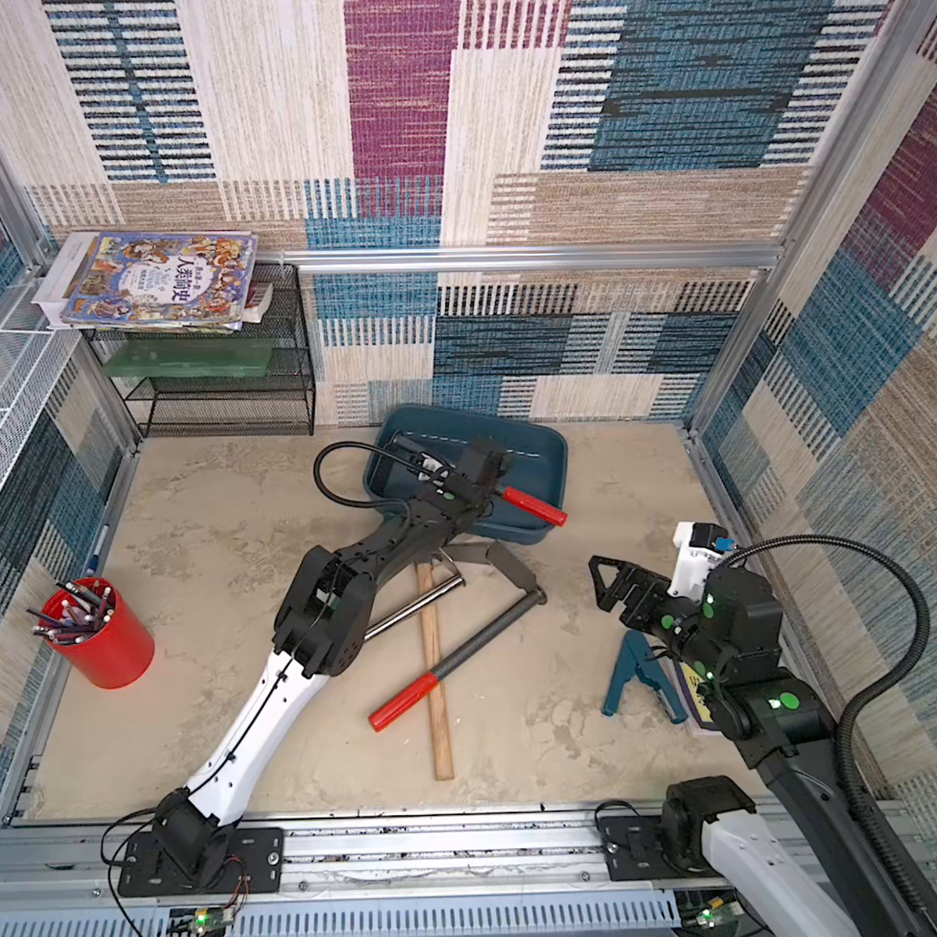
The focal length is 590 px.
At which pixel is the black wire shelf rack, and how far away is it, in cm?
(270, 404), 121.6 cm
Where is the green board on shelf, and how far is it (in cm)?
(138, 356), 101.2 cm
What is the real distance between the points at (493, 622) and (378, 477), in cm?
32.6
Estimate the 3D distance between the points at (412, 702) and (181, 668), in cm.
36.5
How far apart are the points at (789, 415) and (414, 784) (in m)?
0.85
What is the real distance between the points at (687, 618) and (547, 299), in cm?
62.9
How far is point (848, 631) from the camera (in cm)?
88.1
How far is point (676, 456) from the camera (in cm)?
120.1
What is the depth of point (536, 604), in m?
0.96
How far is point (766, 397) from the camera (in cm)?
105.3
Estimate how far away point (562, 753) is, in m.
0.83
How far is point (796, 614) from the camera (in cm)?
98.9
